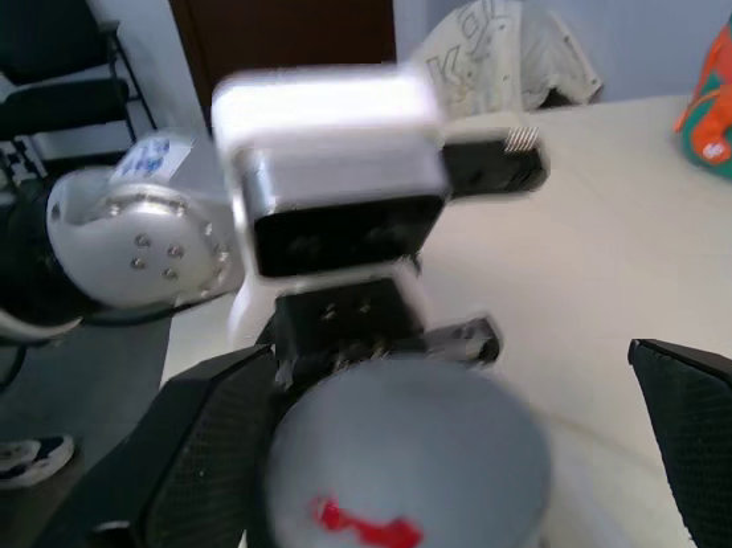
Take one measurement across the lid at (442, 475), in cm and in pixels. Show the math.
Physical span ≈ 4.5 cm
Edges: (266, 475), (549, 475)
Apparent span = 549 - 266 = 283 px
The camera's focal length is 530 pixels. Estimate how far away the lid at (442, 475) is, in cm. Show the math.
Distance = focal length * physical span / apparent span = 530 * 4.5 / 283 = 8.4 cm
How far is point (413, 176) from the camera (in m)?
0.103
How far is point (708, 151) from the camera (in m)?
0.522
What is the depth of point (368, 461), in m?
0.080
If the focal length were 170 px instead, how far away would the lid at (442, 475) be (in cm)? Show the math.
Distance = focal length * physical span / apparent span = 170 * 4.5 / 283 = 2.7 cm
